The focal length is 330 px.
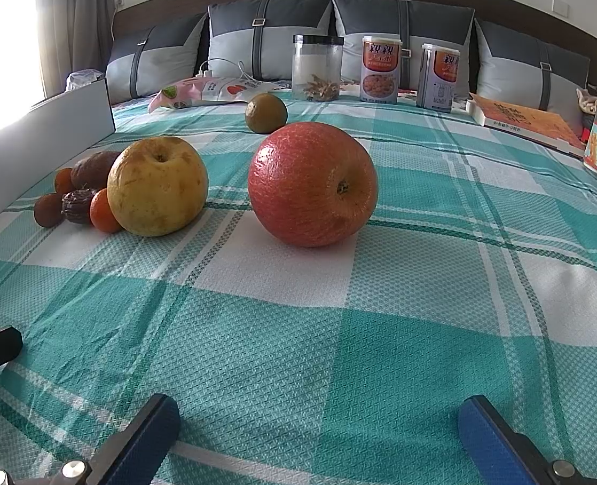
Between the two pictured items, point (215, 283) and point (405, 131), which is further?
point (405, 131)

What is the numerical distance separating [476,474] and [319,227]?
125mm

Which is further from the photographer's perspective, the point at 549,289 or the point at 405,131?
the point at 405,131

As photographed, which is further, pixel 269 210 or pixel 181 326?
pixel 269 210

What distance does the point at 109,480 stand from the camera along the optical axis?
52 millimetres

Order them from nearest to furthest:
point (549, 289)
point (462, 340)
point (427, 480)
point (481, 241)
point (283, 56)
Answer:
point (427, 480), point (462, 340), point (549, 289), point (481, 241), point (283, 56)

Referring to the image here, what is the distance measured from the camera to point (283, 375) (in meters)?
0.12

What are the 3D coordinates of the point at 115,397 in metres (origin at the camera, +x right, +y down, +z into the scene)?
(-0.075, 0.057, 0.105)

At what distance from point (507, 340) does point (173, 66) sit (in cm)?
163.9

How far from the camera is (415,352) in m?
0.12

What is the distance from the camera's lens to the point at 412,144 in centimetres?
33.3

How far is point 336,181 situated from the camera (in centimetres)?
15.2

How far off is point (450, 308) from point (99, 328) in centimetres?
16.9

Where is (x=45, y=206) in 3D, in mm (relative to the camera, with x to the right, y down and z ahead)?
(-218, -43, 223)

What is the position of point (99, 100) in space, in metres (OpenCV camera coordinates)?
(-0.318, -0.246, 0.426)

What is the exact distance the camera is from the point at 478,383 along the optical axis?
0.11 m

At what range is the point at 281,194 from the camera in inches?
5.97

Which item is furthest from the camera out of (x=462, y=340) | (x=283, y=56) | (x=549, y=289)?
(x=283, y=56)

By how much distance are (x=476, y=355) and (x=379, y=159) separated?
210mm

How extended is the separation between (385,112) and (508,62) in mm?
1058

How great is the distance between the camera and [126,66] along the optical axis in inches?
51.73

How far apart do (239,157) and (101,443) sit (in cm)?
26.0

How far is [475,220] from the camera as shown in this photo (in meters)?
0.21
